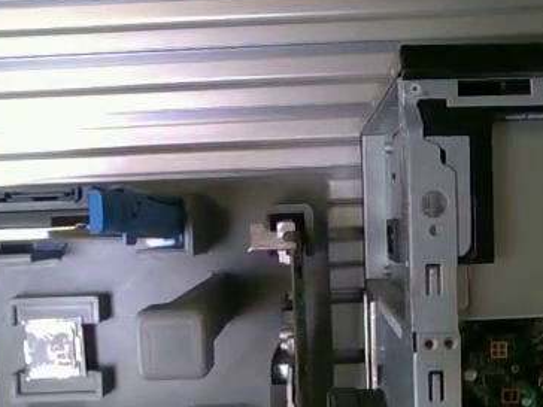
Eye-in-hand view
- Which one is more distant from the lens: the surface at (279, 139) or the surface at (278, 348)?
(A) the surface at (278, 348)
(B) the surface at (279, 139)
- (B) the surface at (279, 139)
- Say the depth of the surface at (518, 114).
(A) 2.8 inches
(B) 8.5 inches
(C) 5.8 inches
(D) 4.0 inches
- (B) 8.5 inches
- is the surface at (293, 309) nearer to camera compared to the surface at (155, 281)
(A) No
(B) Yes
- (B) Yes
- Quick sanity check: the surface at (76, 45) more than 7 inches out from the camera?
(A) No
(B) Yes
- (B) Yes
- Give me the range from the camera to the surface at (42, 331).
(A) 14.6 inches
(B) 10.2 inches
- (A) 14.6 inches
